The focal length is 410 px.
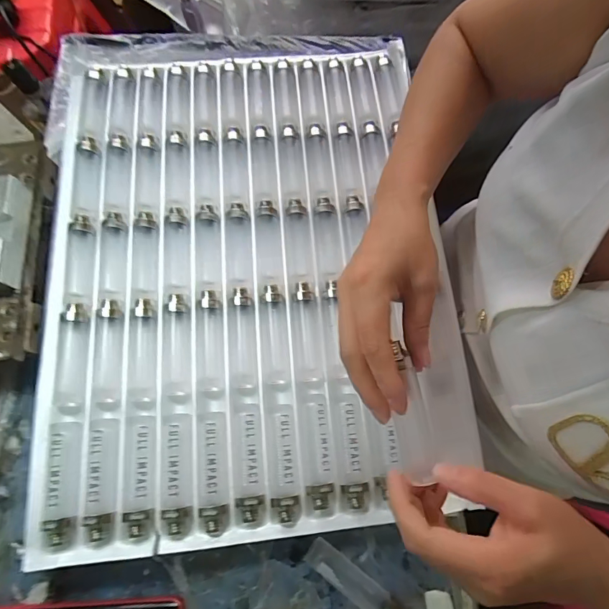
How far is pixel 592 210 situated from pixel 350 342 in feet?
0.49

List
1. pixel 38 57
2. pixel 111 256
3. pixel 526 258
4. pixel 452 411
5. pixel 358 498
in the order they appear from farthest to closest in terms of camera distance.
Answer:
pixel 38 57, pixel 111 256, pixel 452 411, pixel 358 498, pixel 526 258

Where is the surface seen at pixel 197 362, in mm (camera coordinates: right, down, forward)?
(-86, 47, 339)

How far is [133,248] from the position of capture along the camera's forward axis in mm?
370

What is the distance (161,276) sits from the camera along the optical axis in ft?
1.18

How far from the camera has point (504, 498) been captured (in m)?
0.21

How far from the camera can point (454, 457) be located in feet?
1.04

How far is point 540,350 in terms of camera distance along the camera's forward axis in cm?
24.0

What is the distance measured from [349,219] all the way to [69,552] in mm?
341

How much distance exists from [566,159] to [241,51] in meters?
0.39

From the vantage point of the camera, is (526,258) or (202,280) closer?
(526,258)

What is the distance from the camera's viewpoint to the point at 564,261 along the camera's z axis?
225 millimetres

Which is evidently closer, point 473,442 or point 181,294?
point 473,442

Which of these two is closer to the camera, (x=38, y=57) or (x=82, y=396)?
(x=82, y=396)

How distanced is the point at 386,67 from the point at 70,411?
44.0cm

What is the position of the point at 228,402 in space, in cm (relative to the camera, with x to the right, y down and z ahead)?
(-5.9, 7.8, 32.8)

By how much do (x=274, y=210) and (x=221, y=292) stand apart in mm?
90

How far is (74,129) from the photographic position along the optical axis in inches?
16.12

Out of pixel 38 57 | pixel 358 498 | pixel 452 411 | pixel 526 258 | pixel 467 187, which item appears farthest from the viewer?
pixel 38 57

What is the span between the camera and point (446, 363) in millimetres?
346

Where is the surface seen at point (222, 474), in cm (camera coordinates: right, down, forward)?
(-6.0, 12.7, 30.8)

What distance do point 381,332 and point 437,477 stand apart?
0.296 feet

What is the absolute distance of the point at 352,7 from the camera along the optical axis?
52.8cm
